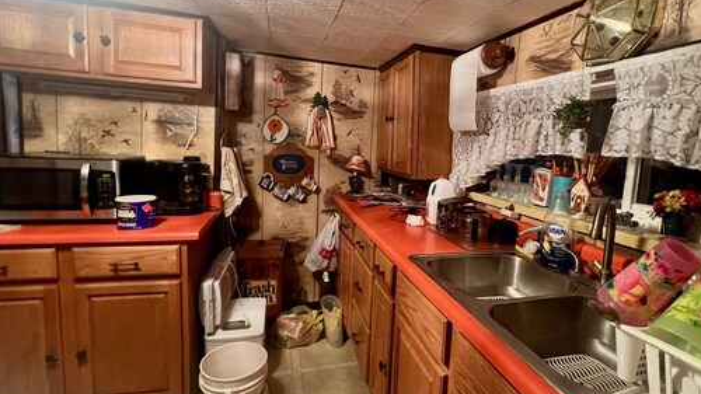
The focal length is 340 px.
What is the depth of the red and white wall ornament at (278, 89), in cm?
268.9
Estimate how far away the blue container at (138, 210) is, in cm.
163.3
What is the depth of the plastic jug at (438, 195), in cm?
200.4
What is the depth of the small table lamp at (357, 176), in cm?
290.4
